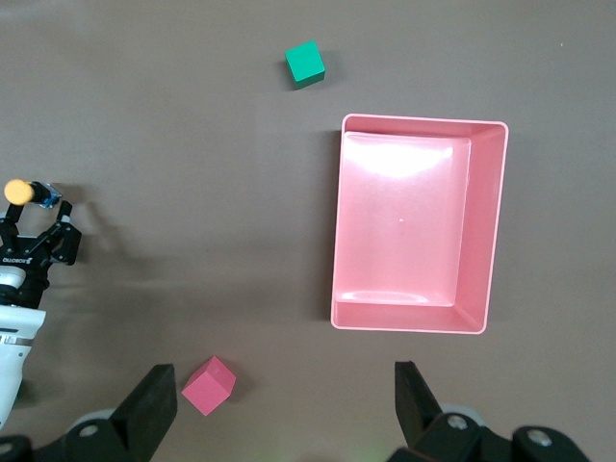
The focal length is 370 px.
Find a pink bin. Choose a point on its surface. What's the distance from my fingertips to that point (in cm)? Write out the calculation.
Where the fingertips would meet: pixel (285, 368), depth ≈ 16.4 cm
Pink bin: pixel (420, 188), depth ≈ 63.9 cm
Forward = object depth − fingertip depth = 63.9 − 16.4 = 47.5 cm
Right of the fingertips ≈ 19.9 cm
Down from the fingertips ≈ -13.6 cm
Straight-line distance = √(forward² + right² + down²) = √(47.5² + 19.9² + (-13.6)²) = 53.3 cm
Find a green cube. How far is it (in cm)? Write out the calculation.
Position in the image: (304, 62)
Edge pixels: (289, 70), (321, 58)
Apparent size = √((321 − 289)² + (70 − 58)²) = 34 px
True size ≈ 5.1 cm
Distance = focal length × true size ÷ apparent size = 370 × 5.1 ÷ 34 = 55.5 cm
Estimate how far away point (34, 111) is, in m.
0.622
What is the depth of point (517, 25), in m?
0.604
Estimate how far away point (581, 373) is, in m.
0.689
